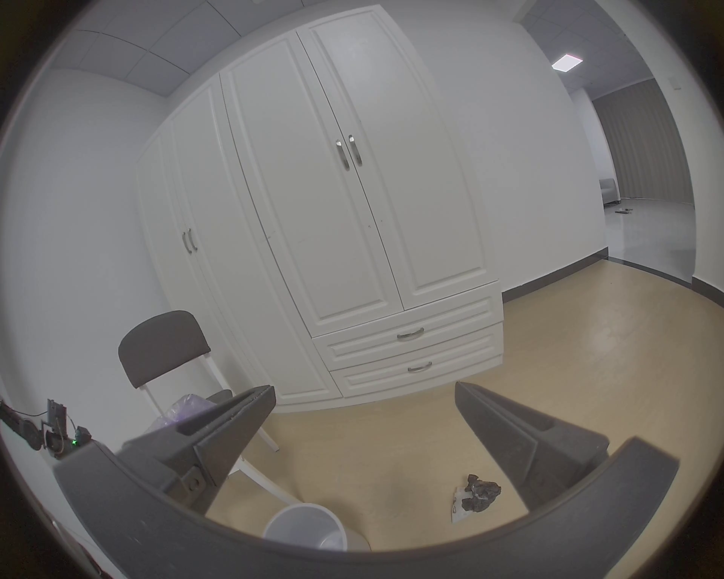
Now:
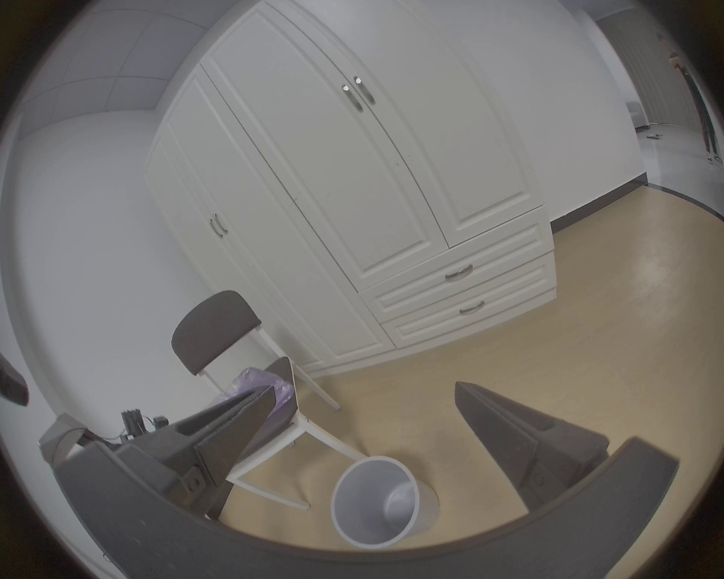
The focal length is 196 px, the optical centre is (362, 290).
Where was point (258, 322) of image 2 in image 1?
[207, 350]
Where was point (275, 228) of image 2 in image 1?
[243, 260]
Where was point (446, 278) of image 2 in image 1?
[398, 338]
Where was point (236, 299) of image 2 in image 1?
[190, 321]
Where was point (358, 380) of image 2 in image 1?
[301, 423]
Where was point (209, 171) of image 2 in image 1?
[194, 185]
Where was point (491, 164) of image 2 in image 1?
[454, 239]
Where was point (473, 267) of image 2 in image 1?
[424, 330]
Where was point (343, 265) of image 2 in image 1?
[301, 310]
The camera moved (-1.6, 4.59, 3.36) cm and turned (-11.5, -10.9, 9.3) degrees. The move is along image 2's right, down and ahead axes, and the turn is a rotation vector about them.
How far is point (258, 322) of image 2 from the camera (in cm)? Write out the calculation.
Match in image 1: (207, 350)
Lens distortion: too large to triangulate
Depth ≈ 71.0 cm
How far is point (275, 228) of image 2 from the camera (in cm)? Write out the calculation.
Match in image 1: (243, 260)
Lens distortion: too large to triangulate
Depth ≈ 73.5 cm
